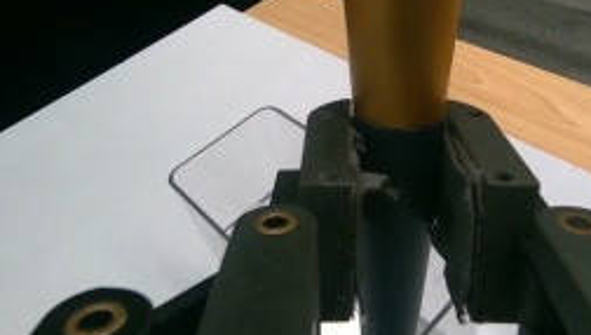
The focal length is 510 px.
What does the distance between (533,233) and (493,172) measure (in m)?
0.011

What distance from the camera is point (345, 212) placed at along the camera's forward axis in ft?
0.254

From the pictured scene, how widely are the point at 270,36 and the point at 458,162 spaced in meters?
0.430

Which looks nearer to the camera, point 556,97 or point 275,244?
point 275,244

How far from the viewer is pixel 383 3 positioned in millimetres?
77

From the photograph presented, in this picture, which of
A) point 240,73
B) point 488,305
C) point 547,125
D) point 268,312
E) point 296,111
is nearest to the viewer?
point 268,312

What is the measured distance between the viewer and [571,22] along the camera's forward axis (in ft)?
4.706

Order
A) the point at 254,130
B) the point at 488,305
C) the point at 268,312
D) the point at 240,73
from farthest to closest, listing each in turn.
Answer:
the point at 240,73 → the point at 254,130 → the point at 488,305 → the point at 268,312

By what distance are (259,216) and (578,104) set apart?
1.215 feet

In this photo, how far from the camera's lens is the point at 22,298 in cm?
34.3

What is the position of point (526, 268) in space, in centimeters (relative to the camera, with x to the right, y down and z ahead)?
(3.5, 1.5, 7.5)

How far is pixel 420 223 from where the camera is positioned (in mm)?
99

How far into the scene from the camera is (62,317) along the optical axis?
63mm

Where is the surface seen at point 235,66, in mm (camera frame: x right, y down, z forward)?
(-54, -93, 469)

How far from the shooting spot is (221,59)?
1.583 feet

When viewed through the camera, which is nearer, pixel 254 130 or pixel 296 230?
pixel 296 230

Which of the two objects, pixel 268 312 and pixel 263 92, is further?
pixel 263 92

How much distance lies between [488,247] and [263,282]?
0.120 ft

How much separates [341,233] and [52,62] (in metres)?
0.757

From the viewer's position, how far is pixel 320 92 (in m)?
0.418

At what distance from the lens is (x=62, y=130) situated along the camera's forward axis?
1.513 feet

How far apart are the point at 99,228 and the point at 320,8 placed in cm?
32.6

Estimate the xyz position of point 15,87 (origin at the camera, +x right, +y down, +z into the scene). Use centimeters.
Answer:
(-37.7, -11.0, 71.9)
